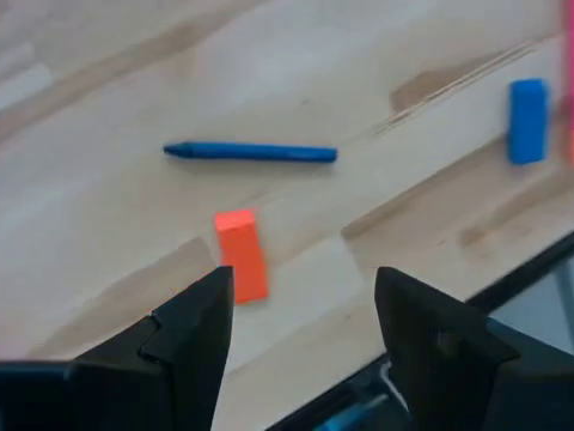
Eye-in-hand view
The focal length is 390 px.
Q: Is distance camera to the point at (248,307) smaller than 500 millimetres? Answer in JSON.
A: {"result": true}
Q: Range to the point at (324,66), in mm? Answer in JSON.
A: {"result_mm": 204}
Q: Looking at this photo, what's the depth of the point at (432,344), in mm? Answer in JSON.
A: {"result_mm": 77}
